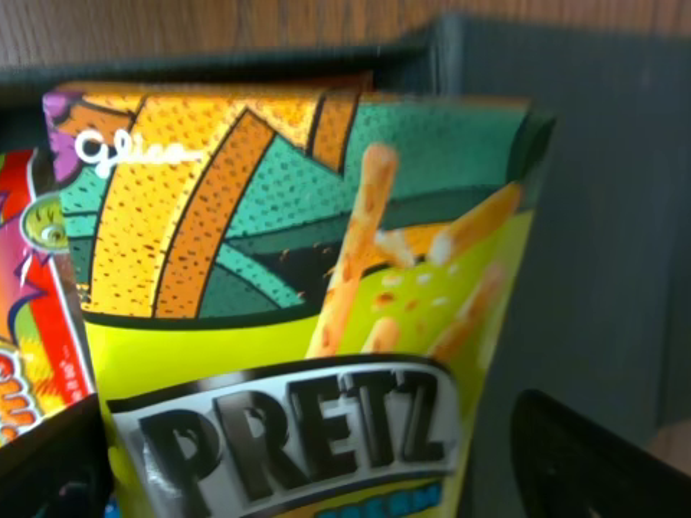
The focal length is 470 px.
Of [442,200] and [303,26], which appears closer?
[442,200]

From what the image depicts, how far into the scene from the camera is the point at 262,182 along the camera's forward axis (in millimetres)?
66

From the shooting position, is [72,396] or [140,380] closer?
[140,380]

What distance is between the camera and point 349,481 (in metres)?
0.083

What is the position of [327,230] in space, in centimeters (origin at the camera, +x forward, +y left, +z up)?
(7.0, 0.3, 0.4)

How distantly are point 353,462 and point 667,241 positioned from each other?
8.43 inches

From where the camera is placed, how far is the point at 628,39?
8.08 inches

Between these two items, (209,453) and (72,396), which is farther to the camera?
(72,396)

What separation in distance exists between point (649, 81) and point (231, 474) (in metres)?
0.227

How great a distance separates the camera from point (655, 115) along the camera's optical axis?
21.1 cm

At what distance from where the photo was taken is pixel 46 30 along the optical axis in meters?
0.144

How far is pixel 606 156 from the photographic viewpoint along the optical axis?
0.207 meters

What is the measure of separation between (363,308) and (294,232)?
1.7 cm

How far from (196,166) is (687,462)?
335 millimetres

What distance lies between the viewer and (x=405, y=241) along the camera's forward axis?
0.243 feet

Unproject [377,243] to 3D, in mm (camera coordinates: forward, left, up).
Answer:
(73, -5, 2)

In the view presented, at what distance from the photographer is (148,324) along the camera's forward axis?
0.069 metres
